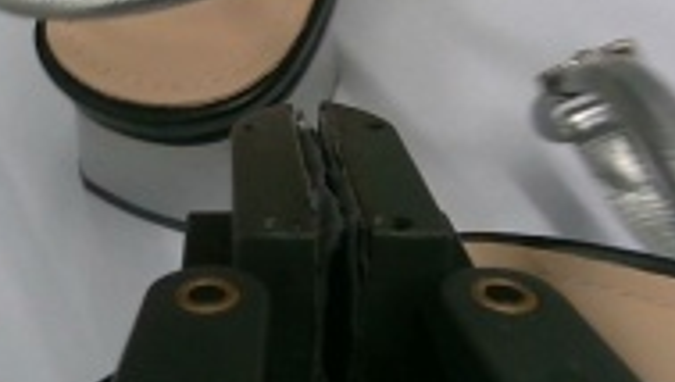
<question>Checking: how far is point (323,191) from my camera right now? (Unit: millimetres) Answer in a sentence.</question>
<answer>In this image, the depth of point (323,191) is roughly 90 millimetres.</answer>
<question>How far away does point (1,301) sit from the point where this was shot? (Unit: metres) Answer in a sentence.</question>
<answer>Point (1,301) is at a depth of 0.171 metres.</answer>
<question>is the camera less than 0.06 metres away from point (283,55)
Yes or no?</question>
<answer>no</answer>
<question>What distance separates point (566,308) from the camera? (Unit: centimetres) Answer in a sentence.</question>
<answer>In camera coordinates, point (566,308) has a depth of 7.4 centimetres.</answer>
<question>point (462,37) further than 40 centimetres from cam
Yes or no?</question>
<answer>no</answer>
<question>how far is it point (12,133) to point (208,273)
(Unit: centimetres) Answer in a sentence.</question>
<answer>The vector from point (12,133) to point (208,273) has a length of 13.7 centimetres.</answer>
